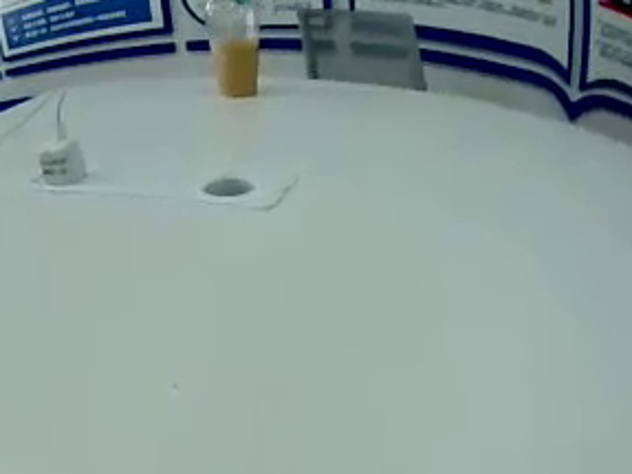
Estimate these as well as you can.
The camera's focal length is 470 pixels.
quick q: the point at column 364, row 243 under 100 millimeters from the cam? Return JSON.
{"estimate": false}
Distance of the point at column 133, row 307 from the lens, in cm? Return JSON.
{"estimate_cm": 23.7}
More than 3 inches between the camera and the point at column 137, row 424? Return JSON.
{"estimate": true}
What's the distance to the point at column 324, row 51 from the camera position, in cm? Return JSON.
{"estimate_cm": 153.1}
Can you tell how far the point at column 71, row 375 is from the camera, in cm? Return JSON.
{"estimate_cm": 18.7}
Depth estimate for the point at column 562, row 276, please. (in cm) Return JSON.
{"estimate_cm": 30.2}
